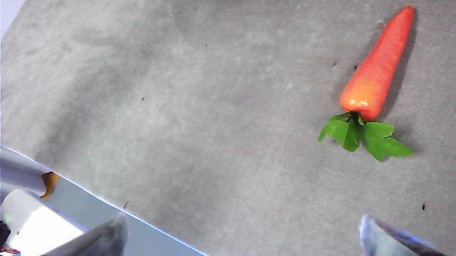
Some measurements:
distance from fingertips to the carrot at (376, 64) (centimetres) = 26.6
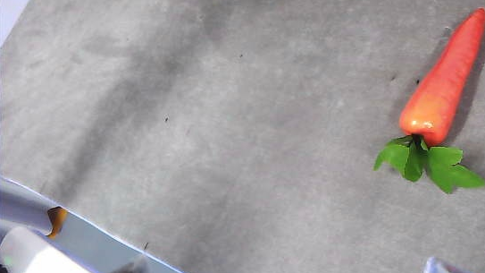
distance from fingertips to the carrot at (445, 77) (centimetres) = 26.7
